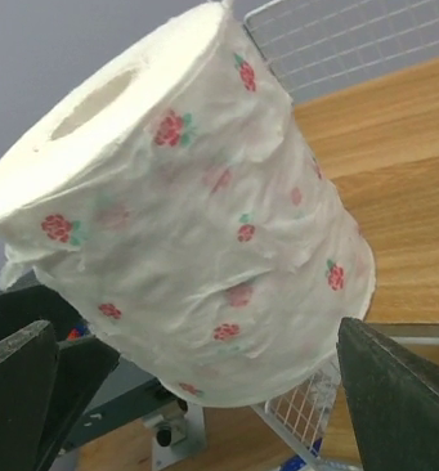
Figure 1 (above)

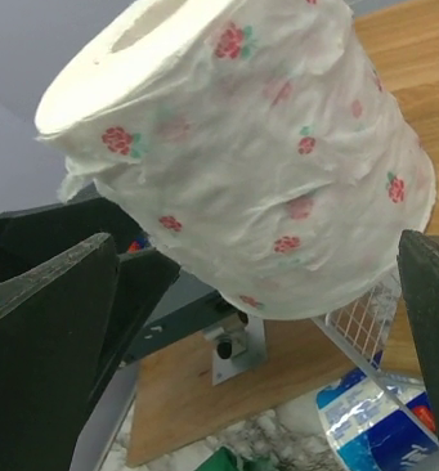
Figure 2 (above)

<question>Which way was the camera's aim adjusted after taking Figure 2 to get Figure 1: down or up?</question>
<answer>up</answer>
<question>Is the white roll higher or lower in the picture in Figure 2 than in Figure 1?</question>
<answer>higher</answer>
